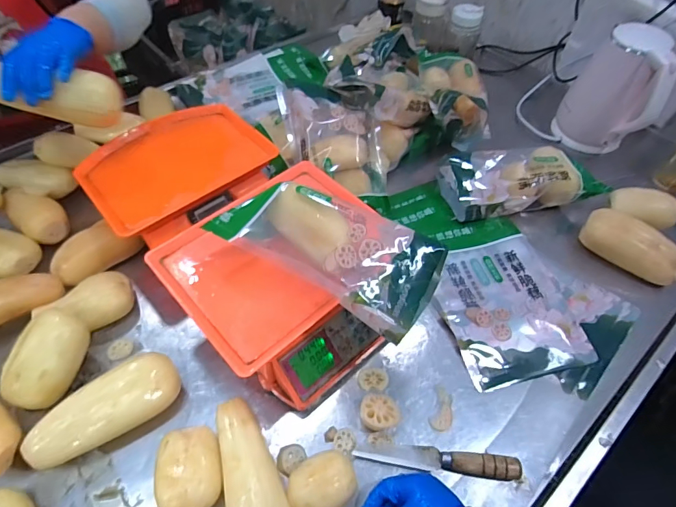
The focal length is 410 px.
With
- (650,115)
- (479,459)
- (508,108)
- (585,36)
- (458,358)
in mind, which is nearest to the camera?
(479,459)

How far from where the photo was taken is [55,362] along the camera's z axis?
0.52m

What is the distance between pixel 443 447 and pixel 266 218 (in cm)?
38.7

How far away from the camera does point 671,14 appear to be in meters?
0.69

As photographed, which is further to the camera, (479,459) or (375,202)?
(375,202)

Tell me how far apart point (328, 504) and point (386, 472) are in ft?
0.31

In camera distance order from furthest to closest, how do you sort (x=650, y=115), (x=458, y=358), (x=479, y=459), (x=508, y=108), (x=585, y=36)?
(x=508, y=108)
(x=585, y=36)
(x=650, y=115)
(x=458, y=358)
(x=479, y=459)

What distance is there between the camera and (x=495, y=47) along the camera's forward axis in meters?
1.01

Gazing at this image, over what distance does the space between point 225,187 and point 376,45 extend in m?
0.42

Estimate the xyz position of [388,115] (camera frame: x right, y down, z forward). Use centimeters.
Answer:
(9.0, -24.7, 72.9)

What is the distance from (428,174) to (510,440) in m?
0.57

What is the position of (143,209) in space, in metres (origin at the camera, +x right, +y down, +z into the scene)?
(-0.297, -0.068, 0.618)

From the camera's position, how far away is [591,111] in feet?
2.63

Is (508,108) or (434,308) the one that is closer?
(434,308)

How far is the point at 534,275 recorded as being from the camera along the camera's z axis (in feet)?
2.21

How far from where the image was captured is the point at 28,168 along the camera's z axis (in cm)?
73.5

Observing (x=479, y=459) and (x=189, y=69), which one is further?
(x=189, y=69)

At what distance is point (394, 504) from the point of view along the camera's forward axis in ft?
1.53

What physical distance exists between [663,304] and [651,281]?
4.1 cm

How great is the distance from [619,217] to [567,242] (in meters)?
0.09

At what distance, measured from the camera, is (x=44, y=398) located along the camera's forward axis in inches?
20.27

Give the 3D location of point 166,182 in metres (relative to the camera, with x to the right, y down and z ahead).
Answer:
(-0.276, -0.115, 0.649)

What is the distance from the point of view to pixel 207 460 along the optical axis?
1.574 feet
